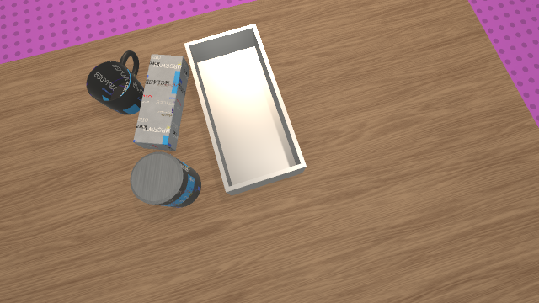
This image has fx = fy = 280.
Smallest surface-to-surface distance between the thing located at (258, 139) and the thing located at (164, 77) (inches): 0.4 inches
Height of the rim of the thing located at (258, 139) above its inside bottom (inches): 2.2 inches
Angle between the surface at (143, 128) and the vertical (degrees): 90°
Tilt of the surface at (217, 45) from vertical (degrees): 0°
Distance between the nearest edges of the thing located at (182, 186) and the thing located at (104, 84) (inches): 5.1 inches
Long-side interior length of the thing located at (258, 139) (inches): 10.3 inches
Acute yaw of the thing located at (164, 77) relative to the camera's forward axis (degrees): 8°
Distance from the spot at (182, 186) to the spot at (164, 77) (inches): 8.6 inches
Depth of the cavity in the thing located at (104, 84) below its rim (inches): 2.5 inches
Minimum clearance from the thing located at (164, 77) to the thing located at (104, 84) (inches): 0.4 inches
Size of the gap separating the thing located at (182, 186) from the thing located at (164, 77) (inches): 1.2 inches
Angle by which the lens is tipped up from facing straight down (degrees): 14°
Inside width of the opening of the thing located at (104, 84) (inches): 2.8 inches
